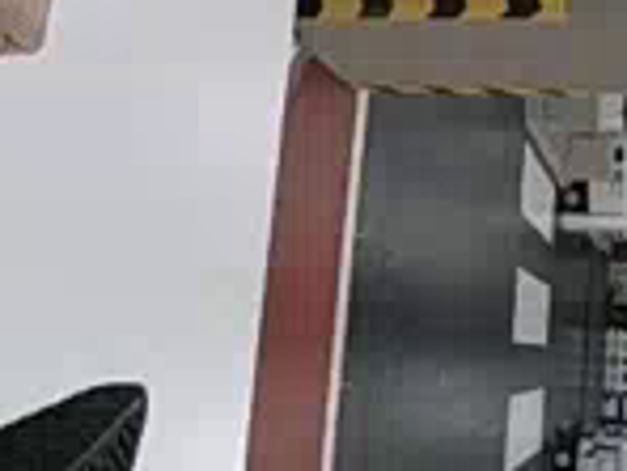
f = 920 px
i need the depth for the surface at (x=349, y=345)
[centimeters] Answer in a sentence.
From the viewpoint of this photo, the surface at (x=349, y=345) is 338.3 centimeters away.
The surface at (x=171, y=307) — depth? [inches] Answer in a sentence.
The estimated depth of the surface at (x=171, y=307) from the camera is 20.6 inches.
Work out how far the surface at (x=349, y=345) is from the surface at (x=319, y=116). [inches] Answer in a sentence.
Going straight from the surface at (x=349, y=345) to the surface at (x=319, y=116) covers 35.0 inches.
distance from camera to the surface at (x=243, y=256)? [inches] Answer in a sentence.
In camera coordinates, the surface at (x=243, y=256) has a depth of 23.4 inches.
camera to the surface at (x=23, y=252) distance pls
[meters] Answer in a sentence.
In camera coordinates, the surface at (x=23, y=252) has a depth of 0.410 meters.
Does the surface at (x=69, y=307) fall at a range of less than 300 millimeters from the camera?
no
